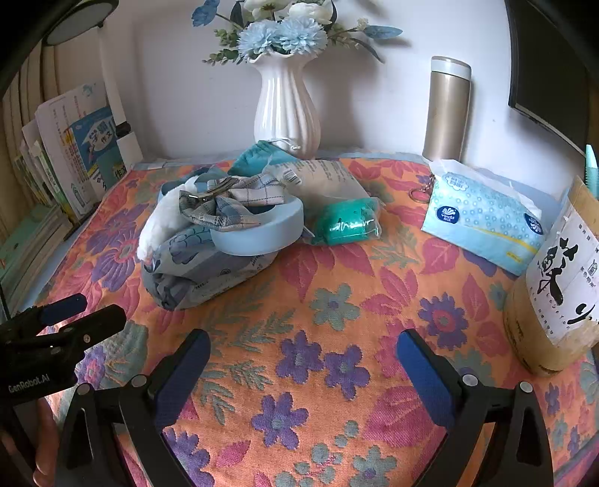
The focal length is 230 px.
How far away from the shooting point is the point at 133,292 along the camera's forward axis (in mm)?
168

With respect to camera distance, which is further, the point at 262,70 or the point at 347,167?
the point at 347,167

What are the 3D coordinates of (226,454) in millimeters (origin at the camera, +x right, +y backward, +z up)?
(-41, -88, -101)

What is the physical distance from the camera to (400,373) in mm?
115

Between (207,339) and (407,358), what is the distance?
96 mm

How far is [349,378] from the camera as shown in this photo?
0.12 metres

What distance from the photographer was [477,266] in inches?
6.35

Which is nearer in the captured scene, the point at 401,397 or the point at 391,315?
the point at 401,397

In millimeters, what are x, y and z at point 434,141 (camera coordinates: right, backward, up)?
(215, -291, 202)

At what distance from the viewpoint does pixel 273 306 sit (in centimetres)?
15.3

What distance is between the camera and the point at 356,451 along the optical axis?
87mm

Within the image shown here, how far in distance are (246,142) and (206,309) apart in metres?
0.35

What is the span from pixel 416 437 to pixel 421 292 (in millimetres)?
101

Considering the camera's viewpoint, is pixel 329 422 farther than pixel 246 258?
No

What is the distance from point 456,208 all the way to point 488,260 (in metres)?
0.06

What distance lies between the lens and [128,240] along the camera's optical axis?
0.728 ft

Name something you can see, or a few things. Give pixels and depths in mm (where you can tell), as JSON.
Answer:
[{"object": "folded grey-blue fabric pack", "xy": [202, 273], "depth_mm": 141}, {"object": "light blue bowl", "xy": [262, 232], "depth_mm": 132}, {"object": "bamboo pen holder", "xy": [558, 292]}, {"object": "gold thermos", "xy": [447, 112], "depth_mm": 241}, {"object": "metal clip", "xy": [228, 206], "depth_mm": 128}, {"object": "tissue pack", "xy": [482, 224], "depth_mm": 146}]

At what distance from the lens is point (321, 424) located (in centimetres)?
10.0
